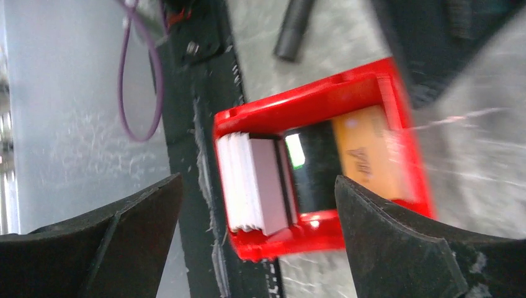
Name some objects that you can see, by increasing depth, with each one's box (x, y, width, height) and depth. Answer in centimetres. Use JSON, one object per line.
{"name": "black plastic part", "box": [371, 0, 155, 107], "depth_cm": 10.8}
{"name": "red plastic bin", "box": [213, 58, 222, 203], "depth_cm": 18.2}
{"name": "brown cardboard box", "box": [332, 106, 72, 94], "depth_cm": 24.9}
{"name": "black plastic part", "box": [285, 121, 57, 93], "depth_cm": 26.6}
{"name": "black cylindrical tube", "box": [274, 0, 40, 61], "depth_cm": 26.7}
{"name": "black plastic part", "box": [158, 0, 126, 298], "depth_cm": 33.5}

